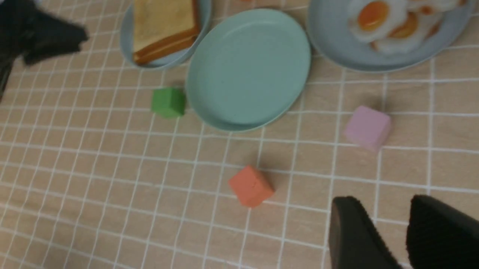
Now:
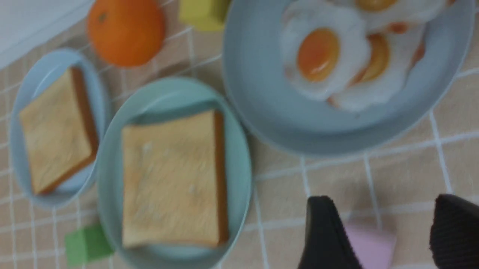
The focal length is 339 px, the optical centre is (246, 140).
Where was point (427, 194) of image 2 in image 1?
[416, 107]
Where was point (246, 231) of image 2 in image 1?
[290, 113]
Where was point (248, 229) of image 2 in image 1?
[291, 112]
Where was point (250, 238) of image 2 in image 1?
[290, 120]
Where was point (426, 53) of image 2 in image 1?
[439, 30]
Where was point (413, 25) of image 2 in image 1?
[436, 11]
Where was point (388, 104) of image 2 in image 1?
[408, 53]
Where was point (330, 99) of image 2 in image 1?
[373, 43]
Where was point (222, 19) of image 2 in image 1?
out of view
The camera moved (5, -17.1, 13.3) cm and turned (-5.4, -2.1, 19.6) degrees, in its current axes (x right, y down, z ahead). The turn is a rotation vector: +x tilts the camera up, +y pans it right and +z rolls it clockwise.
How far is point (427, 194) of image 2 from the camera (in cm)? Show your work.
In image 1: (416, 107)
Lens distortion: small
With the camera's turn undone = (416, 107) rotated by (5.4, 2.1, -19.6) degrees = (408, 14)
Parallax in y = 14 - 194 = -180 px
Pixels from centre = 14 - 140 = -126 px
Depth = (focal length × move down - pixels from centre × move ahead) / parallax = (339 × (-17.1) - (-126) × 13.3) / (-180) = (-5796.9 - (-1675.8)) / (-180) = -4121.1 / (-180) = 22.9 cm
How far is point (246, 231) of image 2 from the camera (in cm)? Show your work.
In image 1: (290, 113)
Lens distortion: small
With the camera's turn undone = (290, 113) rotated by (5.4, 2.1, -19.6) degrees = (286, 65)
Parallax in y = 65 - 231 = -166 px
Pixels from centre = 65 - 140 = -75 px
Depth = (focal length × move down - pixels from centre × move ahead) / parallax = (339 × (-17.1) - (-75) × 13.3) / (-166) = (-5796.9 - (-997.5)) / (-166) = -4799.4 / (-166) = 28.9 cm
